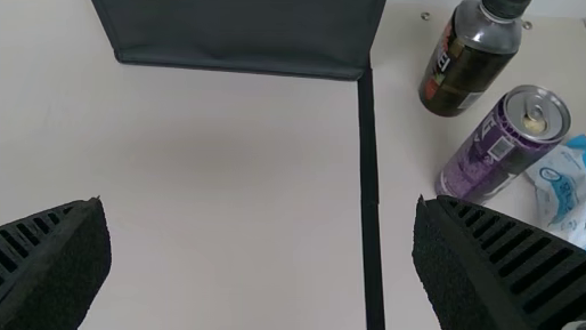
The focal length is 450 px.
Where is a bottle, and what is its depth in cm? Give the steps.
Pixel: (477, 56)
Opposite edges: (444, 28), (510, 61)
Size in the image = sqrt((510 - 444)^2 + (61 - 28)^2) = 74 px
Actual size ≈ 7.1 cm
Distance from the camera = focal length * actual size / size in the image = 450 * 7.1 / 74 = 43.2 cm
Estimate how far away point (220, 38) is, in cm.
49.1
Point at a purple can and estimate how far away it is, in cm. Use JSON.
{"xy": [494, 153], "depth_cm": 37.6}
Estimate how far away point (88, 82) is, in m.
0.512
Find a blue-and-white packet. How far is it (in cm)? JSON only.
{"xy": [584, 199], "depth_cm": 42.6}
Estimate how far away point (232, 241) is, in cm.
44.6
